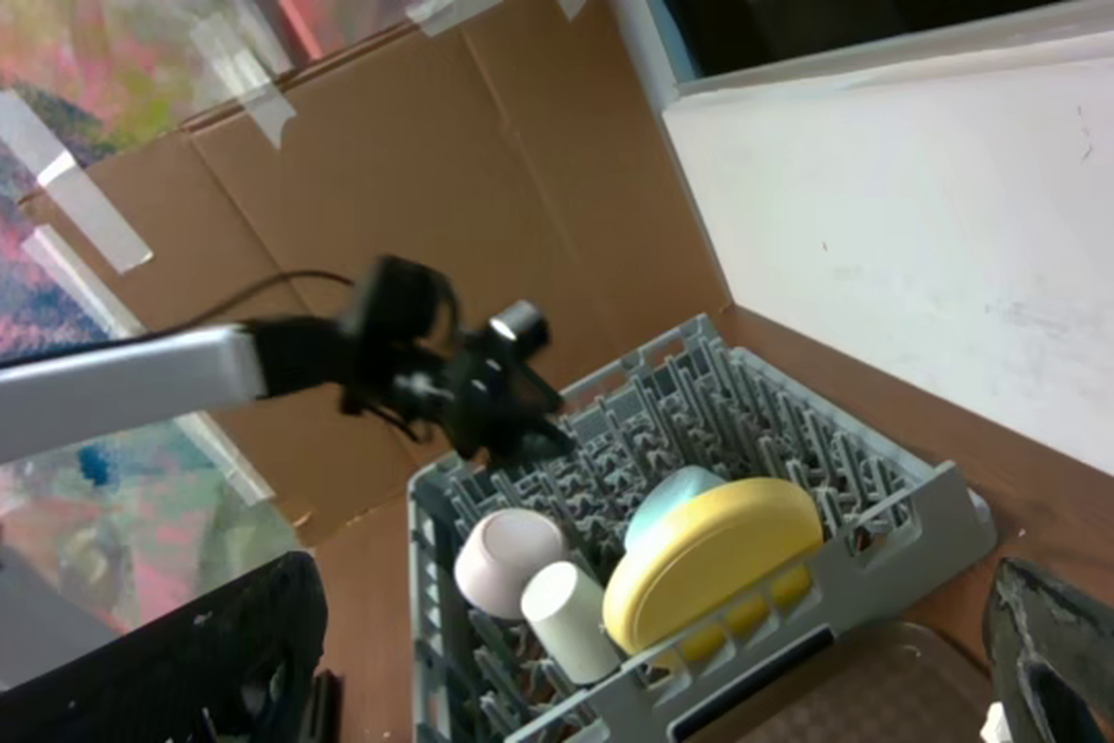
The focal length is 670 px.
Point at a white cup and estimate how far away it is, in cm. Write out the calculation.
Location: (516, 539)
Opposite edges: (475, 605), (539, 514)
Span in the image = √((539 - 475)² + (605 - 514)²) = 111 px
Real span ≈ 11.0 cm
Distance = focal length · real span / span in the image = 670 · 11.0 / 111 = 66.4 cm
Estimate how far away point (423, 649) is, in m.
0.600
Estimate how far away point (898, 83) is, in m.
0.575
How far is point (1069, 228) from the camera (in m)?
0.489
